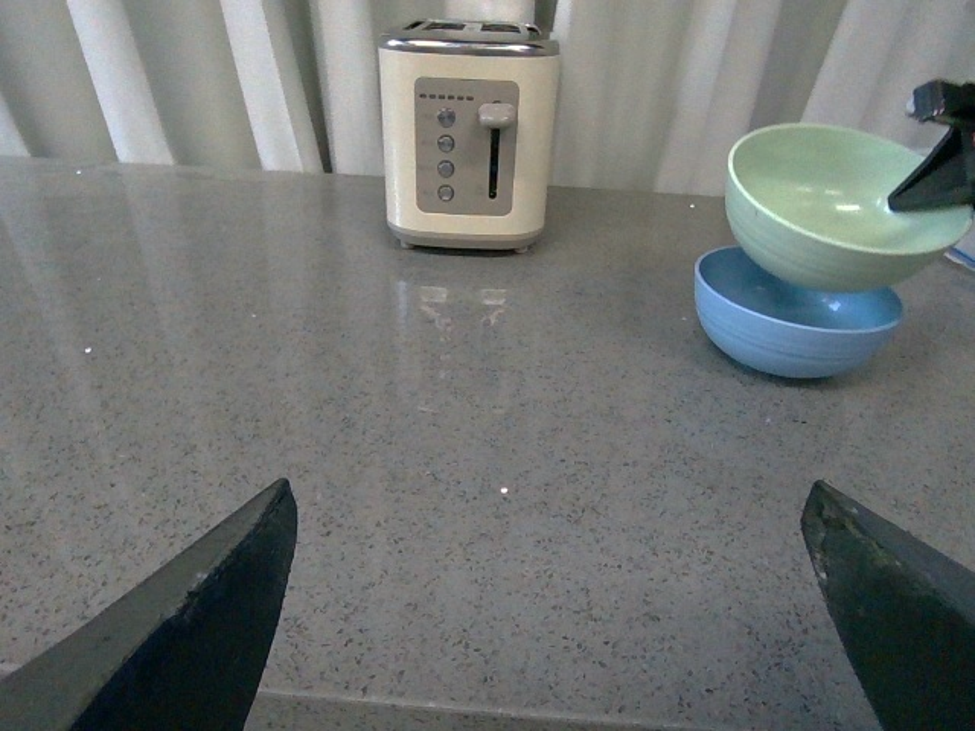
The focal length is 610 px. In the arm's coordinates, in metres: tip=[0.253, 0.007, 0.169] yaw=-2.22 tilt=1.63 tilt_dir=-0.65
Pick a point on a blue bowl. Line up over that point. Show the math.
Blue bowl: pixel (789, 331)
Going straight down, the gripper lands: below the image
Offset right in the image ≈ 0.175 m
Offset up in the image ≈ 0.254 m
Image right, in the arm's axes = (cos(yaw), sin(yaw)) = (cos(-2.22), sin(-2.22)) = (-0.605, -0.797)
Image up, in the arm's axes = (-sin(yaw), cos(yaw)) = (0.797, -0.605)
Move = offset right × image right + offset up × image up = 0.175 × (-0.605, -0.797) + 0.254 × (0.797, -0.605) = (0.097, -0.293) m
New position = tip + move = (0.253, 0.007) + (0.097, -0.293) = (0.350, -0.286) m
Distance to move = √(0.097² + (-0.293)²) = 0.309 m
Lined up to begin with (within 0.02 m)? 0.309 ≥ 0.02, so no
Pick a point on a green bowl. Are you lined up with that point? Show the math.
Green bowl: pixel (808, 189)
Going straight down, the gripper lands: below the image
Offset right in the image ≈ 0.223 m
Offset up in the image ≈ 0.366 m
Image right, in the arm's axes = (cos(yaw), sin(yaw)) = (cos(-2.22), sin(-2.22)) = (-0.605, -0.797)
Image up, in the arm's axes = (-sin(yaw), cos(yaw)) = (0.797, -0.605)
Move = offset right × image right + offset up × image up = 0.223 × (-0.605, -0.797) + 0.366 × (0.797, -0.605) = (0.157, -0.399) m
New position = tip + move = (0.253, 0.007) + (0.157, -0.399) = (0.410, -0.392) m
Distance to move = √(0.157² + (-0.399)²) = 0.429 m
Lined up (within 0.02 m)? 0.429 ≥ 0.02, so no
